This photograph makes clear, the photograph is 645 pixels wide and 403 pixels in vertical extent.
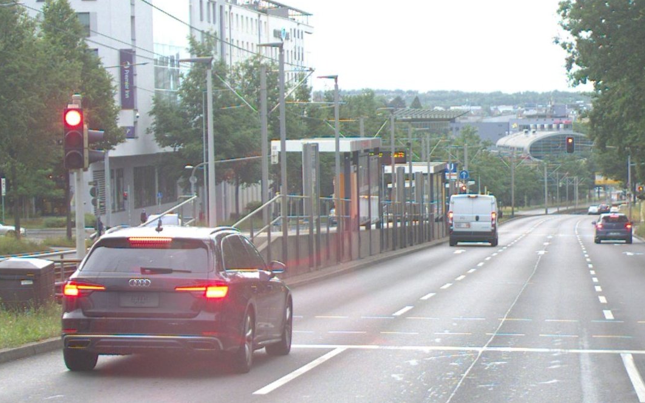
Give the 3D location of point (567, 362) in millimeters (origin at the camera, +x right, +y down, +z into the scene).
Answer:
(2638, 1728, 22345)

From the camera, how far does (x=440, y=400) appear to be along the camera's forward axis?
17.6m

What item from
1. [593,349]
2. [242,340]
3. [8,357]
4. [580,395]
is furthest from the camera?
[593,349]

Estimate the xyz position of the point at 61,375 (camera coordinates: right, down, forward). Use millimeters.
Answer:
(-2456, 1628, 19558)

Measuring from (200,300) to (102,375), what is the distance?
1194 millimetres

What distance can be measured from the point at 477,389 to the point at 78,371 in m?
4.22

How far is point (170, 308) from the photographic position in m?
19.3

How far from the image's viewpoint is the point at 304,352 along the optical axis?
2297 cm

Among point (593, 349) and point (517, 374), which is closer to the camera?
point (517, 374)

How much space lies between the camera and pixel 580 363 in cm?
2233

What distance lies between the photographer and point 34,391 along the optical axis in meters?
18.0

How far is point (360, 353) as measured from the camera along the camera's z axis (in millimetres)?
23694

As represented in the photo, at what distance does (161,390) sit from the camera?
18.3 meters

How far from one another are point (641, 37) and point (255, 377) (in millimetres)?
46215

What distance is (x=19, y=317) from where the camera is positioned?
2554 centimetres

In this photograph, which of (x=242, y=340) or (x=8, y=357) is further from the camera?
(x=8, y=357)

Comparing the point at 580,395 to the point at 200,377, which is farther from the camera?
the point at 200,377

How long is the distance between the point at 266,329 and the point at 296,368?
157 centimetres

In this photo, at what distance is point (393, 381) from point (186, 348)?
196cm

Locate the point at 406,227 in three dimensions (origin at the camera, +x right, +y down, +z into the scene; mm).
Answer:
(2908, 908, 72529)

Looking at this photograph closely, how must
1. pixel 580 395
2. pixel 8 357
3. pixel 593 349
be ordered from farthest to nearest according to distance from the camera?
pixel 593 349
pixel 8 357
pixel 580 395

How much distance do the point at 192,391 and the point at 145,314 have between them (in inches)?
55.8

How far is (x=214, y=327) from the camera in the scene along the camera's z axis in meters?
19.3
